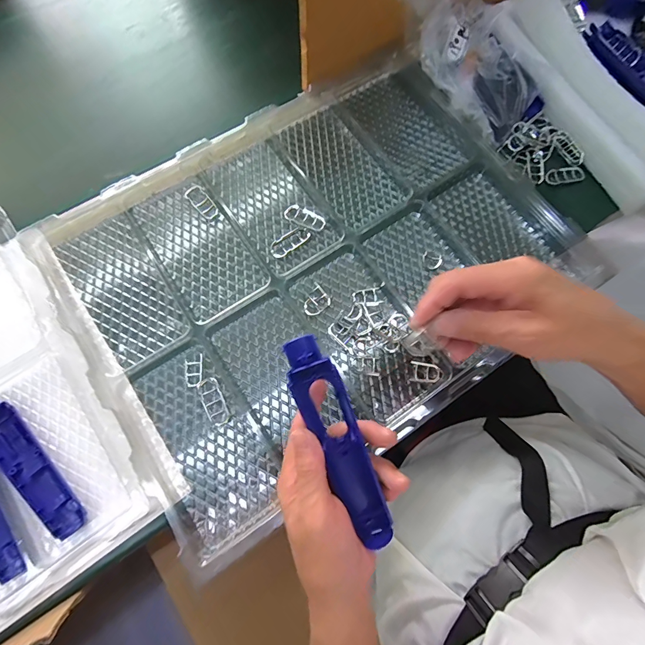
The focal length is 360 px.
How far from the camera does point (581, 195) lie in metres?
0.485

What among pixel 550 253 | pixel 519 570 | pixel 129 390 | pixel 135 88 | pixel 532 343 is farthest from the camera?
pixel 135 88

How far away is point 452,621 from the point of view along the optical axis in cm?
32.9

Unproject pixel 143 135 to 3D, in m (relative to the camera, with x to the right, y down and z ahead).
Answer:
(-0.364, -0.379, 0.736)

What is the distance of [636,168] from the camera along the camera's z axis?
1.448ft

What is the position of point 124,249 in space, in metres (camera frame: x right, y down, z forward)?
(-0.241, -0.088, 0.440)

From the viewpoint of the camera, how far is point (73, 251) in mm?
438

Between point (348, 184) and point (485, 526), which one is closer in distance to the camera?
point (485, 526)

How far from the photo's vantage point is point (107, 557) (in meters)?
0.351

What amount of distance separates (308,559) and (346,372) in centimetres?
19.2

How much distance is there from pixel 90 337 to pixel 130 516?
197 millimetres

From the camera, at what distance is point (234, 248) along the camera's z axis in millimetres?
447

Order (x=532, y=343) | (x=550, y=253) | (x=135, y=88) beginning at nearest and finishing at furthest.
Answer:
(x=532, y=343)
(x=550, y=253)
(x=135, y=88)

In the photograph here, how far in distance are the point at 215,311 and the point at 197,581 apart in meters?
0.264

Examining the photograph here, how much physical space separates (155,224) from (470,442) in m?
0.503

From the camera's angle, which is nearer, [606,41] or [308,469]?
[308,469]

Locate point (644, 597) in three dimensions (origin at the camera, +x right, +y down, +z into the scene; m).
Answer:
(0.224, 0.191, 0.252)

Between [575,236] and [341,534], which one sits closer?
[341,534]

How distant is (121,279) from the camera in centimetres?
42.9

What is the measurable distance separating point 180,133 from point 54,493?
683mm

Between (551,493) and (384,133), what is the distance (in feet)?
1.554

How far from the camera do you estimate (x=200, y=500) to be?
36.7 centimetres

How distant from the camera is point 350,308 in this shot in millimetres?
427
